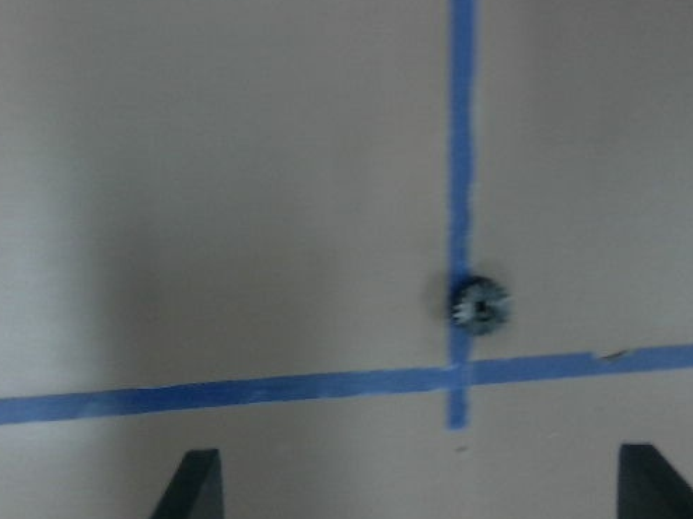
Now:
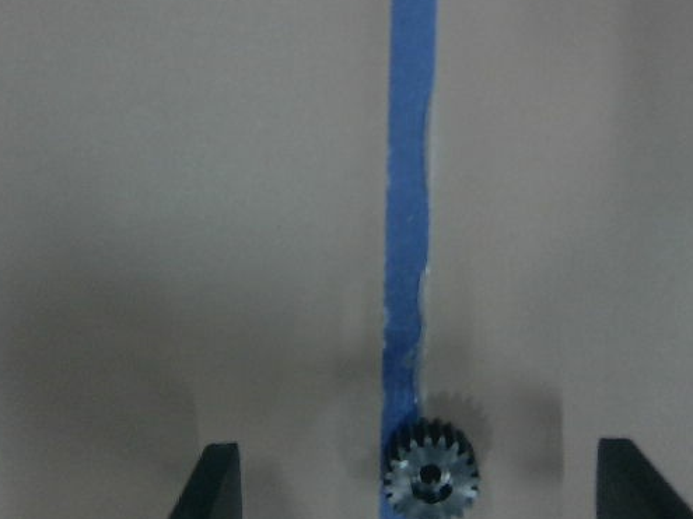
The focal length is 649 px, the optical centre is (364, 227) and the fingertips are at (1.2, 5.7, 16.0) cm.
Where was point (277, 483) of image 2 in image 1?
[383, 324]
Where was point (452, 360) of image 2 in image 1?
[490, 238]
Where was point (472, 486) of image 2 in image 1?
[505, 312]
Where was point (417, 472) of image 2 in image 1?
[473, 305]
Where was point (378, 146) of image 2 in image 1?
[441, 111]
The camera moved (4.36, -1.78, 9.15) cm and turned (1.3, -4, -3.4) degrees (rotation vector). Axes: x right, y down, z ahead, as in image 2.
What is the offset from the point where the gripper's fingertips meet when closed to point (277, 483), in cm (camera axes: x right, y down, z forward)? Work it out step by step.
Match in image 1: (383, 324)
Lens distortion: small
With the camera's turn undone = (383, 324) rotated by (-1.3, 4, 3.4) degrees = (422, 342)
Parallax in x = 422 - 277 = 145 px
Pixels from centre = 422 - 364 = 58 px
Depth = (focal length * move right - pixels from centre * move ahead) / parallax = (649 * 4.36 - 58 * 9.15) / 145 = (2829.64 - 530.7) / 145 = 2298.94 / 145 = 15.9 cm
Right of the camera = (x - centre x) * depth / focal length = (277 - 364) * 15.9 / 649 = -2.1 cm
Down from the camera = (y - centre y) * depth / focal length = (483 - 227) * 15.9 / 649 = 6.3 cm
From the fingertips = (right, down, depth) - fingertips = (-2.1, 6.3, 15.9) - (1.2, 5.7, 16.0) = (-3.3, 0.6, -0.1) cm
Is that point where the fingertips would close? maybe
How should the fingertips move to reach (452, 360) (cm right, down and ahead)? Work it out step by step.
Match in image 1: (490, 238)
Lens distortion: small
With the camera's turn undone = (490, 238) rotated by (-1.3, 4, 3.4) degrees = (536, 262)
Parallax in y = 262 - 360 = -98 px
Pixels from centre = 262 - 227 = 35 px
Depth = (focal length * move down - pixels from centre * move ahead) / parallax = (649 * (-1.78) - 35 * 9.15) / (-98) = (-1155.22 - 320.25) / (-98) = -1475.47 / (-98) = 15.1 cm
Right of the camera = (x - centre x) * depth / focal length = (452 - 364) * 15.1 / 649 = 2.0 cm
Down from the camera = (y - centre y) * depth / focal length = (360 - 227) * 15.1 / 649 = 3.1 cm
From the fingertips = (right, down, depth) - fingertips = (2.0, 3.1, 15.1) - (1.2, 5.7, 16.0) = (0.8, -2.6, -0.9) cm
Is that point where the fingertips would close? no
